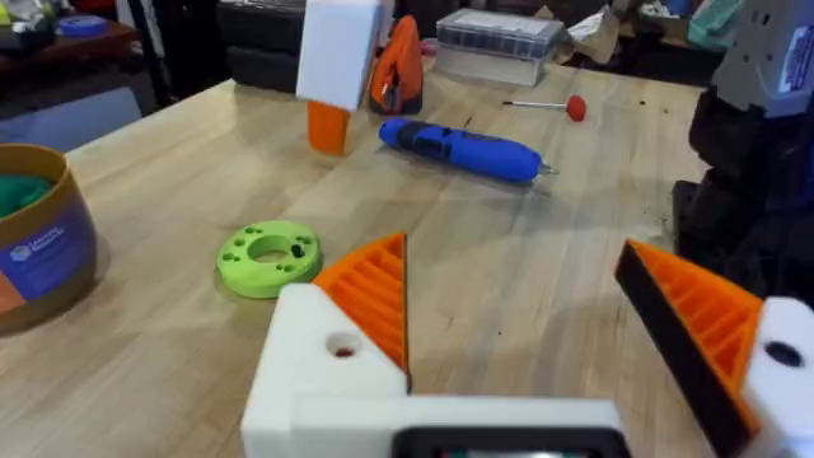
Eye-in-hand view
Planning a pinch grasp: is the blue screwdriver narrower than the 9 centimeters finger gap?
Yes.
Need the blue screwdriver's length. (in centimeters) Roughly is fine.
It's 23 centimeters long.
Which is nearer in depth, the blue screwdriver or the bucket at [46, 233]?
That's the bucket.
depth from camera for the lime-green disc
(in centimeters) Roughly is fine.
Close to 43 centimeters.
